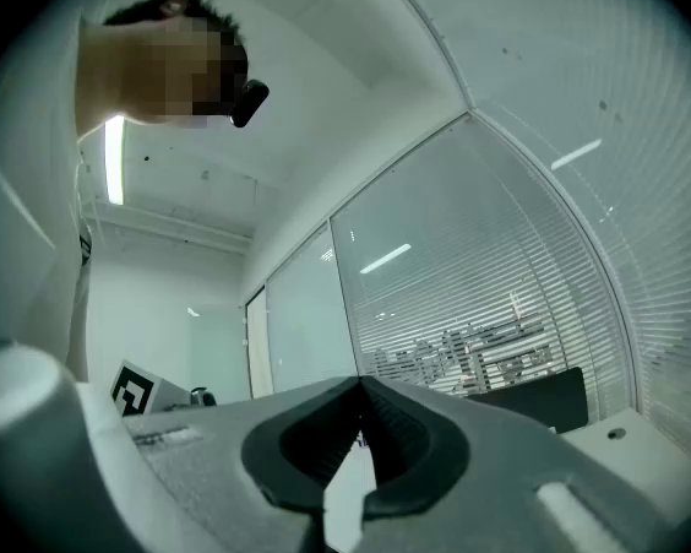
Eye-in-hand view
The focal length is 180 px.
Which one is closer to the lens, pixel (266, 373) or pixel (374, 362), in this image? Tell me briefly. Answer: Pretty sure it's pixel (374, 362).
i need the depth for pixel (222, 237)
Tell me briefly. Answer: Roughly 2.77 m from the viewpoint.
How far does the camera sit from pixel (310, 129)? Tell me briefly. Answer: 1.87 m.
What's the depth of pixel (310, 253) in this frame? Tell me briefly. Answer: It's 1.58 m away.
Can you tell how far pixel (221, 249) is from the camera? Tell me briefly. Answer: It's 2.75 m away.
